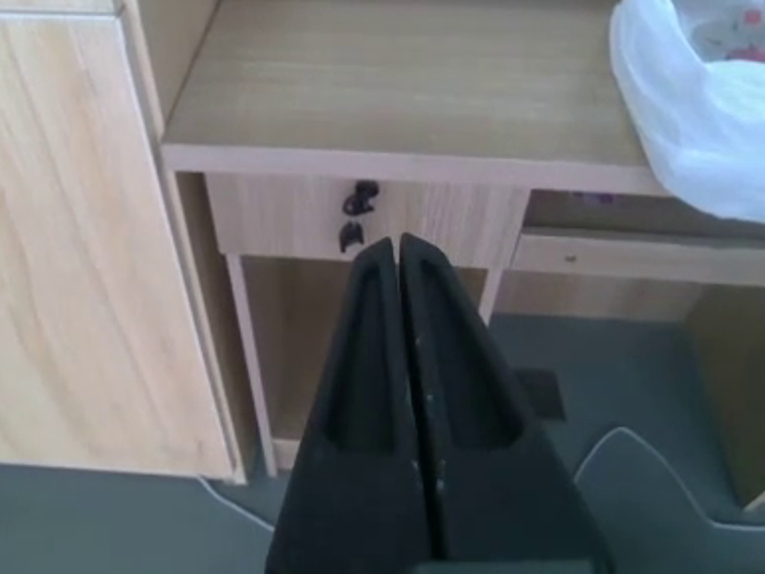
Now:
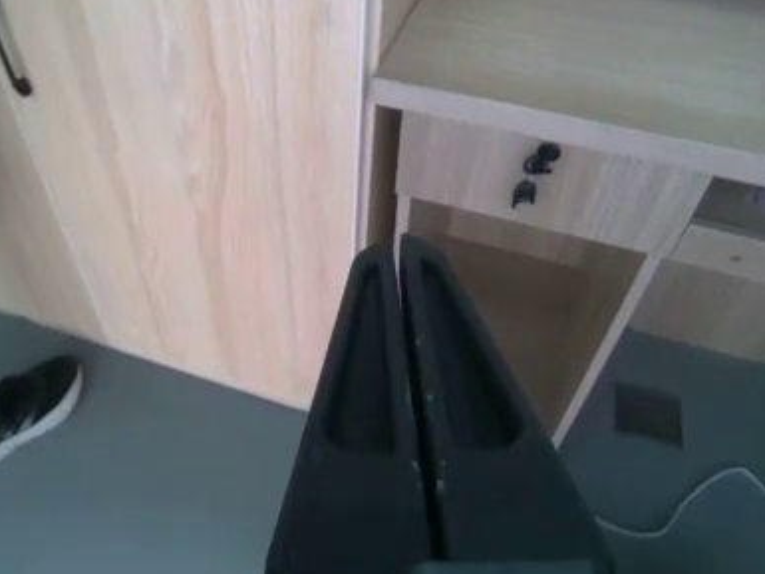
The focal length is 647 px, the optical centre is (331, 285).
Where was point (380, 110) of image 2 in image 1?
[180, 175]
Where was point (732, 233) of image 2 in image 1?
[561, 236]
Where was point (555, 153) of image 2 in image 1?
[374, 190]
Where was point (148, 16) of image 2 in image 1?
out of view
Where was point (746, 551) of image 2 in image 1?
[639, 507]
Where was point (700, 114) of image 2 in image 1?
[507, 126]
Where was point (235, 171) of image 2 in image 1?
[37, 262]
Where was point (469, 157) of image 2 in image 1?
[288, 207]
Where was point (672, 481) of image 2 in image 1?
[563, 456]
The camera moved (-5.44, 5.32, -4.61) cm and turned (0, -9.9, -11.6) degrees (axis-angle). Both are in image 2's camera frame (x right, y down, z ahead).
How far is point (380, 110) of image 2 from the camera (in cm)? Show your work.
Same point in image 1: (180, 175)
Lens distortion: small
Without the rotation = (180, 175) rotated by (0, 9.9, 11.6) degrees = (318, 161)
Disparity in x = 318 − 380 = -62 px
Pixels from centre = 318 − 331 = -13 px
Depth = (focal length × move right − pixels from centre × move ahead) / disparity = (647 × (-5.44) − (-13) × (-4.61)) / (-62) = (-3519.68 − 59.93) / (-62) = -3579.61 / (-62) = 57.7 cm
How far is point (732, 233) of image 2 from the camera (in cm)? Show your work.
Same point in image 1: (561, 236)
Lens distortion: small
Without the rotation = (561, 236) rotated by (0, 9.9, 11.6) degrees = (702, 295)
Disparity in y = 295 − 233 = 62 px
Pixels from centre = 295 − 285 = 10 px
Depth = (focal length × move down − pixels from centre × move ahead) / disparity = (647 × 5.32 − 10 × (-4.61)) / 62 = (3442.04 − (-46.1)) / 62 = 3488.14 / 62 = 56.3 cm
